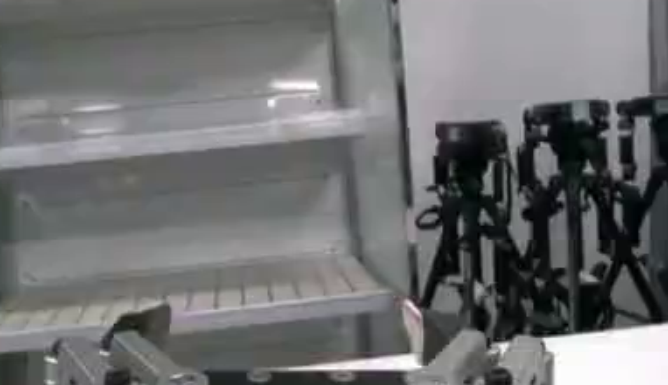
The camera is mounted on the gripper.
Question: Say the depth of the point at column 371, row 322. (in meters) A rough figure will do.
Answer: 1.57 meters

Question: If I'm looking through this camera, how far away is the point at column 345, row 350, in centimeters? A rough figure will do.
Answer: 157 centimeters

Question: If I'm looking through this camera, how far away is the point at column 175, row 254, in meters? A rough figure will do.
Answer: 1.50 meters

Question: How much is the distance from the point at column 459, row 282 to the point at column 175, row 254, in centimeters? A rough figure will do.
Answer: 73 centimeters

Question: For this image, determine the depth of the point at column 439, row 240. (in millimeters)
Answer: 1496 millimeters

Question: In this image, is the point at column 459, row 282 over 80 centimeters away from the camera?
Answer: yep

